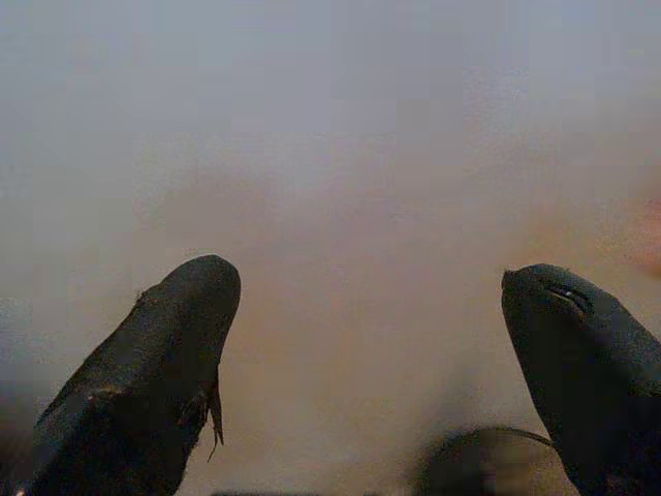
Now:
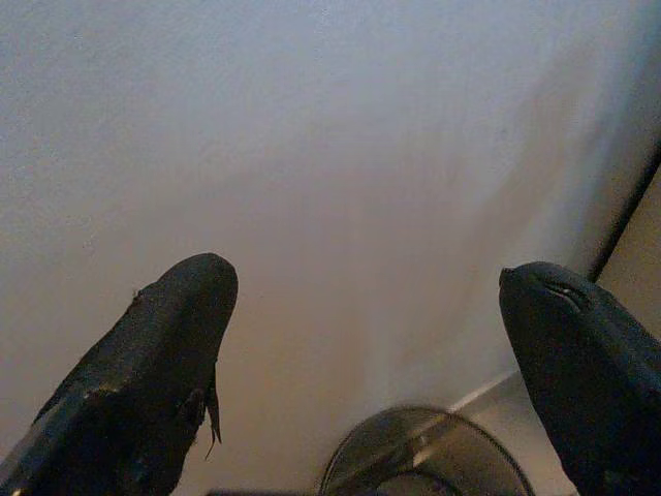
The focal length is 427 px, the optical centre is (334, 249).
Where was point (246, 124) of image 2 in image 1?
[460, 135]
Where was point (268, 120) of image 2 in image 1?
[478, 132]
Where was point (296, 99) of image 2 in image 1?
[508, 116]
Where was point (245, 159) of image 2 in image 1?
[449, 165]
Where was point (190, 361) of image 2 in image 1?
on the gripper
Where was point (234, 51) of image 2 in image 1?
[472, 72]
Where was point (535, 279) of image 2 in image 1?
on the gripper
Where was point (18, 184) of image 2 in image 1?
[279, 168]
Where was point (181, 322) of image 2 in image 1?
on the gripper
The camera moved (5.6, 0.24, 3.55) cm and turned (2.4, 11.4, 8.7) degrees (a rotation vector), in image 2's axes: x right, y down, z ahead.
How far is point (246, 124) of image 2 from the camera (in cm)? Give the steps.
Match in image 1: (460, 135)
Lens distortion: small
With the camera's turn undone = (460, 135) rotated by (-2.4, -11.4, -8.7) degrees = (355, 147)
Parallax in x = 355 - 246 = 109 px
Pixels from centre = 355 - 334 = 21 px
Depth = (focal length · move right - pixels from centre · move ahead) / parallax = (427 · 5.6 - 21 · 3.55) / 109 = (2391.2 - 74.55) / 109 = 2316.65 / 109 = 21.3 cm
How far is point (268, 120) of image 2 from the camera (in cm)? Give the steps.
Match in image 1: (478, 132)
Lens distortion: small
With the camera's turn undone = (478, 132) rotated by (-2.4, -11.4, -8.7) degrees = (371, 142)
Parallax in x = 371 - 268 = 103 px
Pixels from centre = 371 - 334 = 37 px
Depth = (focal length · move right - pixels from centre · move ahead) / parallax = (427 · 5.6 - 37 · 3.55) / 103 = (2391.2 - 131.35) / 103 = 2259.85 / 103 = 21.9 cm
